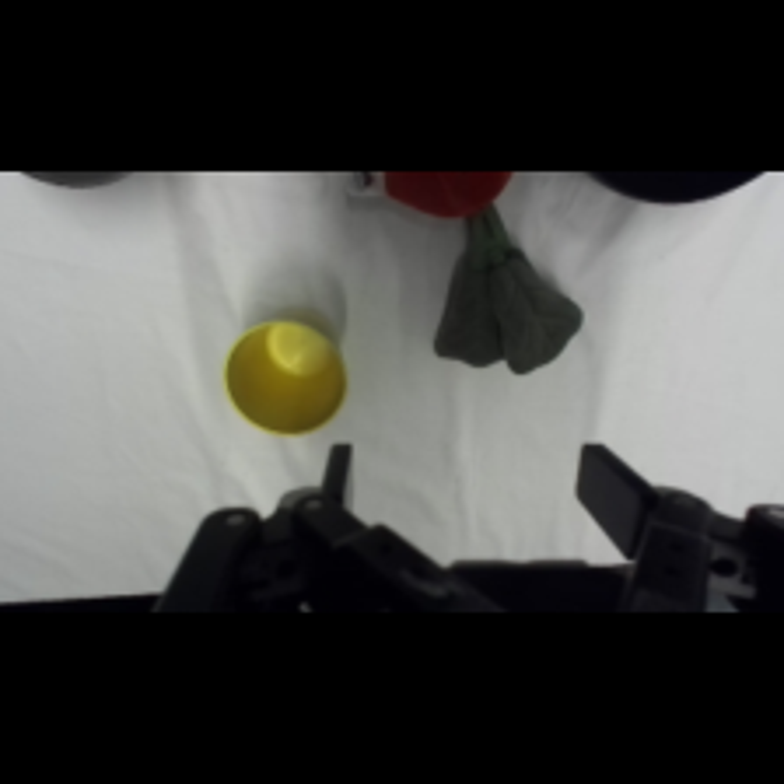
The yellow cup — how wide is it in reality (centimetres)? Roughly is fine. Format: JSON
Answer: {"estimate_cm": 9}
